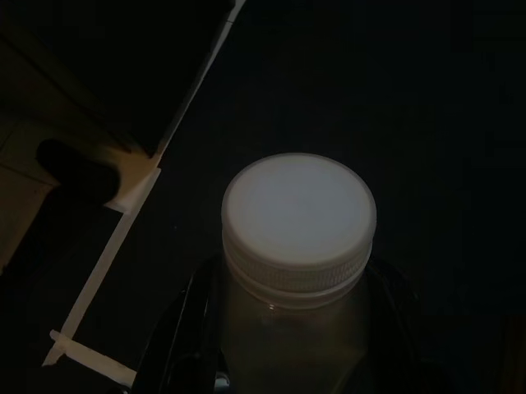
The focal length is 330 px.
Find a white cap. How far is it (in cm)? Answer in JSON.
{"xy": [297, 218], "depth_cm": 7.2}
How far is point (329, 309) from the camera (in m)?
0.077
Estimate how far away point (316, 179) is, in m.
0.082
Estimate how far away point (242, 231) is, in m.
0.070
